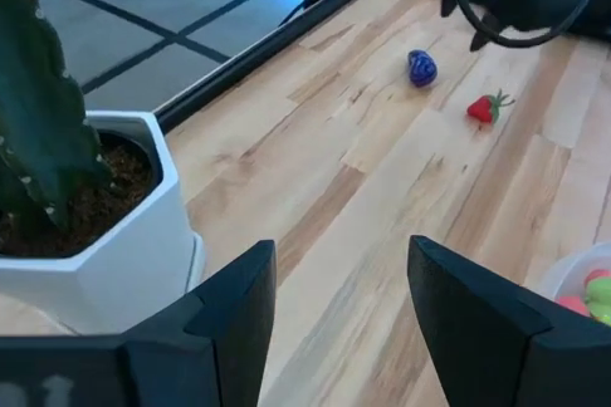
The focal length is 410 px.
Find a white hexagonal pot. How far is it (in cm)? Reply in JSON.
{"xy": [101, 289], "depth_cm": 23.6}
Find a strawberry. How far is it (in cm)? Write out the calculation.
Position in the image: (483, 109)
Opposite edges: (477, 119), (501, 93)
Size in pixels = sqrt((501 - 477)^2 + (119 - 93)^2) = 35 px
Real size: about 4.3 cm
Distance from the camera = focal length * real size / size in pixels = 410 * 4.3 / 35 = 50.4 cm
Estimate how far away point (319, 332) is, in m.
0.33
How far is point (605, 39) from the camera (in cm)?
65.3
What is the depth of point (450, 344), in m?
0.08
